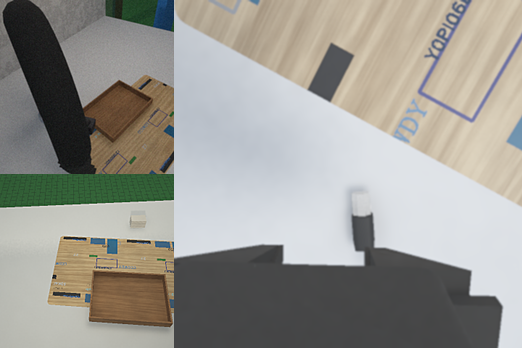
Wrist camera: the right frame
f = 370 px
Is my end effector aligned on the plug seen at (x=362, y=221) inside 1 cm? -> no
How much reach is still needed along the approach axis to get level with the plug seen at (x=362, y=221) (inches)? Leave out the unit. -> 3.8
